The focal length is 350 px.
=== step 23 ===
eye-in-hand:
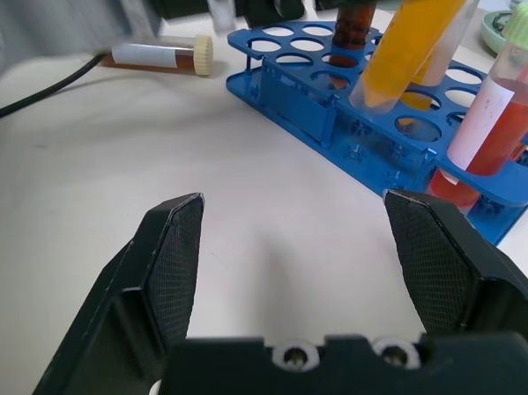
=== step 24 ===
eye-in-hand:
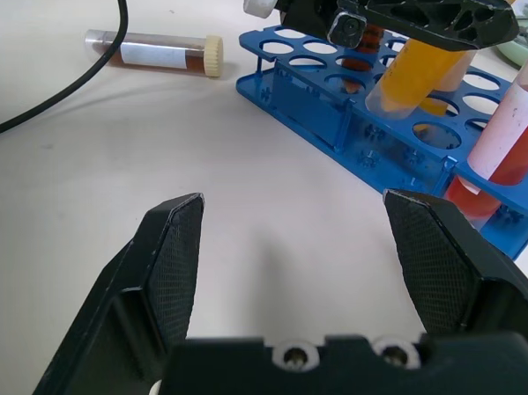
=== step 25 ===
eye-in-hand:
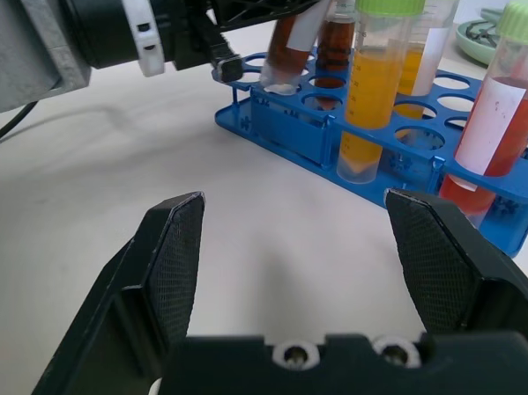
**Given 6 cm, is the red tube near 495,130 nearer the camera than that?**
No

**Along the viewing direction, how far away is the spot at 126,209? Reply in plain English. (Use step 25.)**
The estimated depth of the spot at 126,209 from the camera is 21.6 cm.

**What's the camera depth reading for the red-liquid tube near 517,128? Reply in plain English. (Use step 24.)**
The red-liquid tube near 517,128 is at a depth of 15.3 cm.

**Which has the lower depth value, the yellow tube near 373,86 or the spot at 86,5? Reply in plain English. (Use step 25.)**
The nearer to the camera, of the yellow tube near 373,86 and the spot at 86,5, is the spot at 86,5.

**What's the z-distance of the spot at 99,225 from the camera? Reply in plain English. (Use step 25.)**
By my estimate, the spot at 99,225 is 20.5 cm from the camera.

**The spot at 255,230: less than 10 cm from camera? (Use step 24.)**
No

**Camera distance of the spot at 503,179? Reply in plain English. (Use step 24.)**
The photo places the spot at 503,179 at a depth of 17.0 cm.

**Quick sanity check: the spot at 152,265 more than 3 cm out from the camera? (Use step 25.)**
Yes

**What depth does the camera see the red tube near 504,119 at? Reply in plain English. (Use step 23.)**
The scene depth at the red tube near 504,119 is 15.7 cm.

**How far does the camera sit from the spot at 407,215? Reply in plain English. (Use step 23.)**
The z-distance from the camera to the spot at 407,215 is 8.7 cm.

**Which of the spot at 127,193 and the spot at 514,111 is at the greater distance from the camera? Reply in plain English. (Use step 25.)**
Of the two, the spot at 127,193 and the spot at 514,111, the farther is the spot at 127,193.

